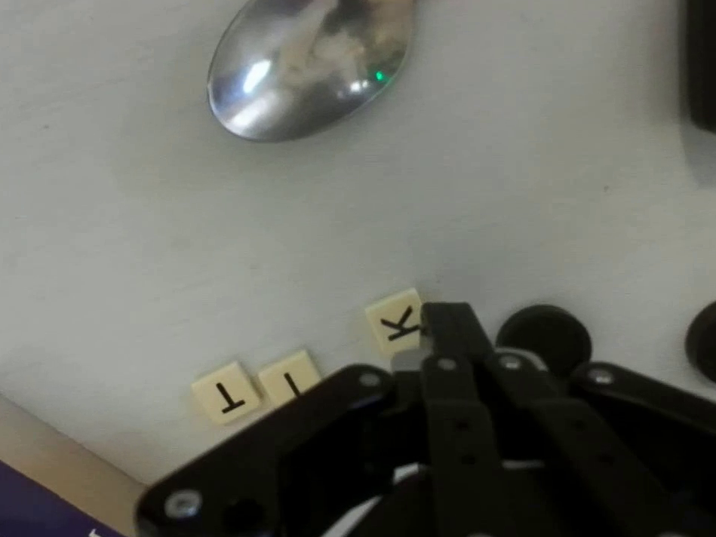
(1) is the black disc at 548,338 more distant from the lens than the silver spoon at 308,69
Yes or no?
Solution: Yes.
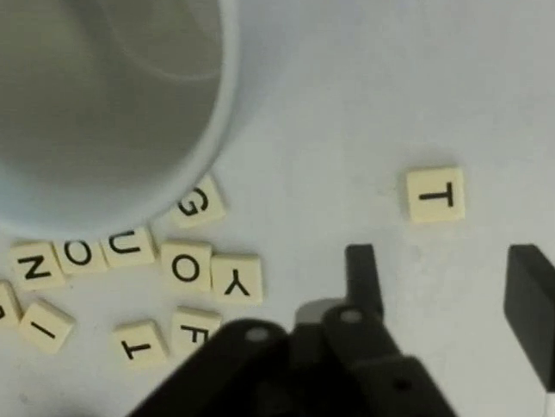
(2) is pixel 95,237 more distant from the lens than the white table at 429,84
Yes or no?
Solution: No.
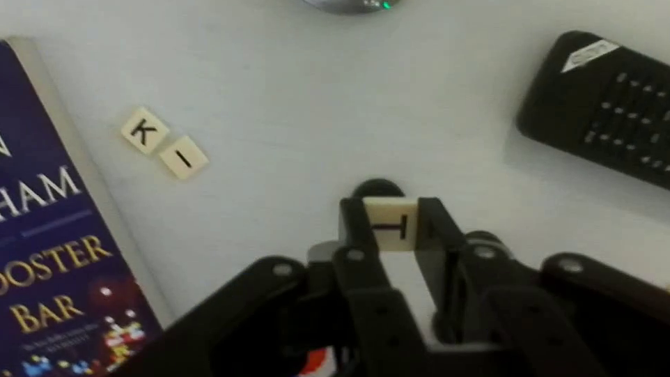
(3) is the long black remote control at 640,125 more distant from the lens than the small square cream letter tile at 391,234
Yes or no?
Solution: Yes.
